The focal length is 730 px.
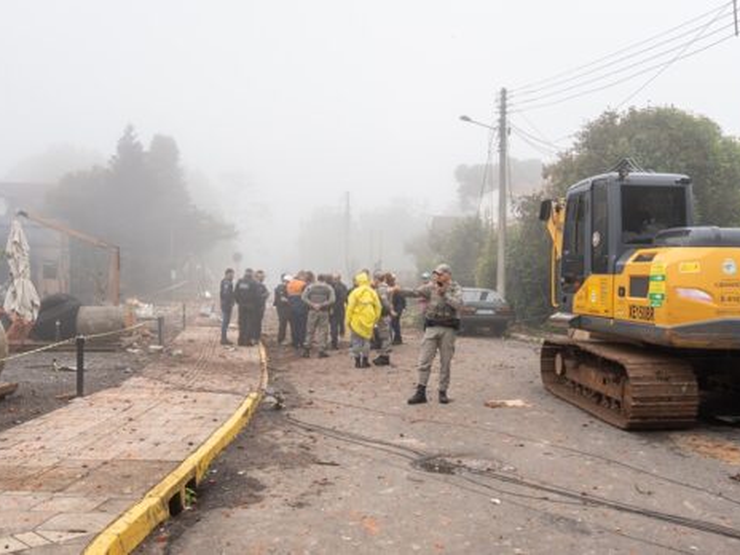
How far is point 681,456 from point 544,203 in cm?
438

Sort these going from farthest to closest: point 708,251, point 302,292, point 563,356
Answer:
point 302,292, point 563,356, point 708,251

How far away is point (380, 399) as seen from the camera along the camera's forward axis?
9765mm

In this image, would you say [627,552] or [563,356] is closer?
[627,552]

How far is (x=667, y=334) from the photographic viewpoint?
7049 mm

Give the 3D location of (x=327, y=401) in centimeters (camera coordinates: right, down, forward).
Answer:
(-56, 164, 968)

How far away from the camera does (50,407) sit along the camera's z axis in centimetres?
852

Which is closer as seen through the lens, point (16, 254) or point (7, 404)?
point (7, 404)

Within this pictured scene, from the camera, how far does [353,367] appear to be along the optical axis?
13.3 metres

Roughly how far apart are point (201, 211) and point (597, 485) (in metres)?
48.2

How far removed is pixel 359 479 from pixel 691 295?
144 inches

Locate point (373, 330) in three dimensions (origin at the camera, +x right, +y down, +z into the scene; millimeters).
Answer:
(85, 1065, 14517)

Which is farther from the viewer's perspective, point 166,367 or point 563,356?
point 166,367

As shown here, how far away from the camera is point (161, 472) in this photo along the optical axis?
532 centimetres

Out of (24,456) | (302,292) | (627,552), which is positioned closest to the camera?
(627,552)

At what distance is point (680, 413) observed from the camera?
289 inches

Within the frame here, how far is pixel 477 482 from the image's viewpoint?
5.66m

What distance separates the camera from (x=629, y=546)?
426 cm

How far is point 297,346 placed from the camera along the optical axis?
53.4ft

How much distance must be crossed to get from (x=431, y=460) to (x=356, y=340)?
6959mm

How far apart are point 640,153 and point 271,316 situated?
18294 millimetres

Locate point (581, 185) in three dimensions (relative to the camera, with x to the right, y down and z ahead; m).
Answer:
(2.71, -1.18, 9.30)

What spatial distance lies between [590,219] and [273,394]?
470 cm
